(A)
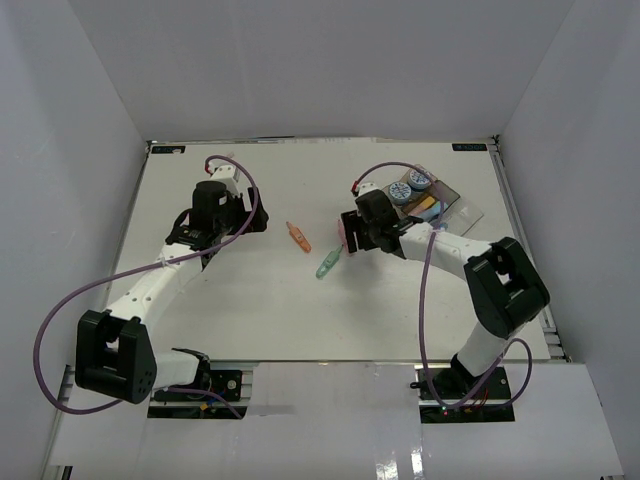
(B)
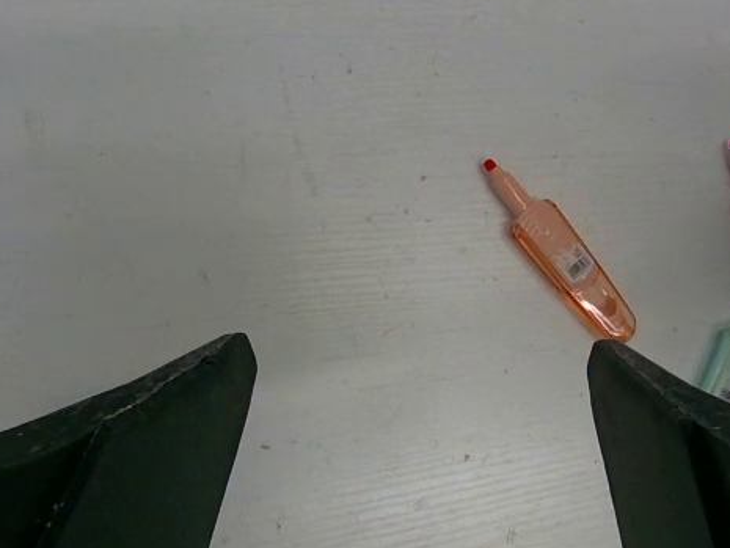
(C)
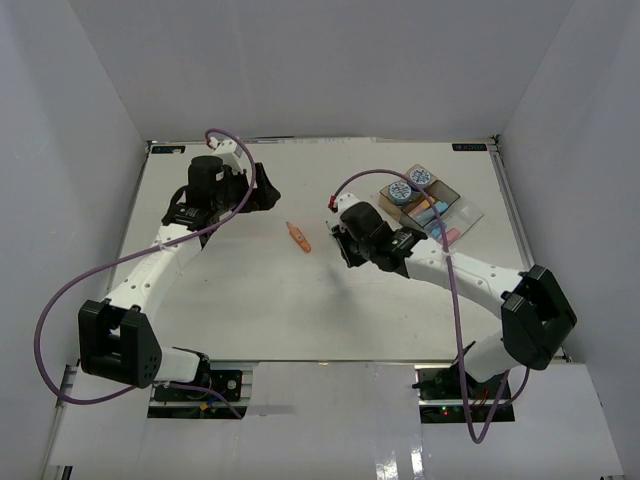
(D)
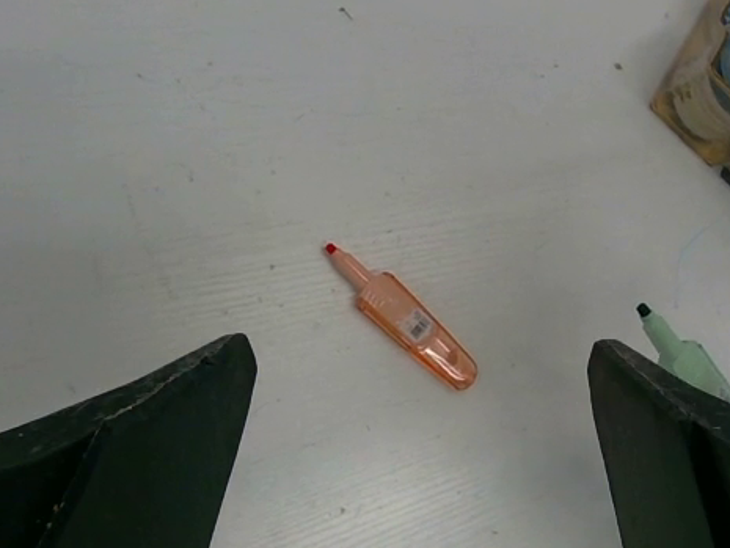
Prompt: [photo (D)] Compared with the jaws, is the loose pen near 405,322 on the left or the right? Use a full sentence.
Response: The lateral correction needed for the loose pen near 405,322 is to the left.

